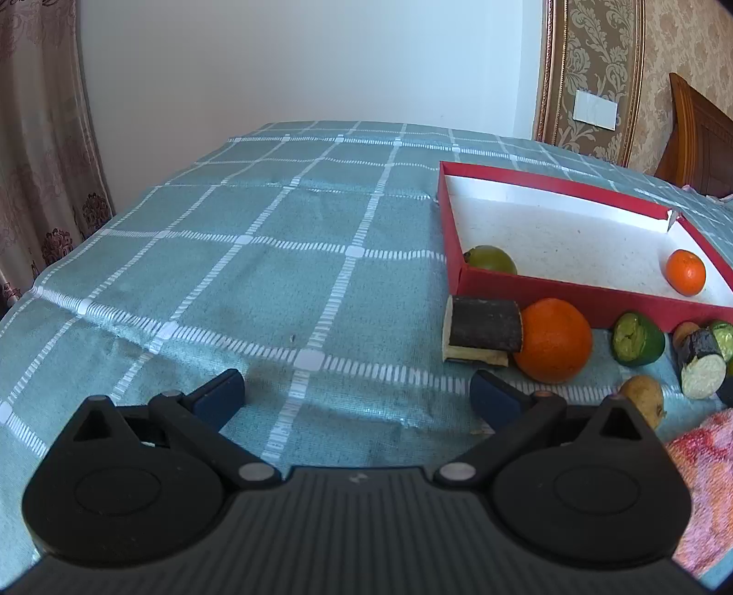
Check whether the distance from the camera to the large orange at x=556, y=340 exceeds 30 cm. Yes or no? no
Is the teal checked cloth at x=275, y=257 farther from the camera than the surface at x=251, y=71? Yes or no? no
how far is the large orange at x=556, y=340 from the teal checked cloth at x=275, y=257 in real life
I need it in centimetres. ~18.4 cm
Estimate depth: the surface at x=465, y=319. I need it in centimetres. ~14.7 cm
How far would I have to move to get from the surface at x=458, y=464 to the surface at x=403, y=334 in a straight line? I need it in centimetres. ~11.5 cm
